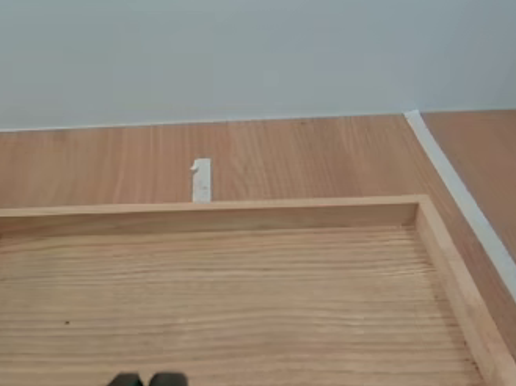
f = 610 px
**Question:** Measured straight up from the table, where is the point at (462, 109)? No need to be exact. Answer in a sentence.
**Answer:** It's 0 cm up.

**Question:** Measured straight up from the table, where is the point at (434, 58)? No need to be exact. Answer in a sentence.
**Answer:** Its height is 4 cm.

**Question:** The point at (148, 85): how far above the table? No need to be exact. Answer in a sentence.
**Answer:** It's 3 cm up.

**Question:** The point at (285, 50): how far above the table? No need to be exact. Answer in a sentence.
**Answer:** Its height is 5 cm.

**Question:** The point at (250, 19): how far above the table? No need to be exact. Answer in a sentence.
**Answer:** Its height is 8 cm.

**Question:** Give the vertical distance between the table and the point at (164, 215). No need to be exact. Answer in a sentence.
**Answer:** Its height is 2 cm.

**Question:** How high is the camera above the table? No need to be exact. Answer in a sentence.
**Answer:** The camera is at 22 cm.

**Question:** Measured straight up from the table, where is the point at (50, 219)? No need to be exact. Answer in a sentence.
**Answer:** It's 2 cm up.

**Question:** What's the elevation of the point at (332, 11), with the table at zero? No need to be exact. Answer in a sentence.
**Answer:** Its height is 8 cm.

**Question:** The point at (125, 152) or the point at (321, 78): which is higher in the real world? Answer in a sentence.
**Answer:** It's the point at (321, 78).

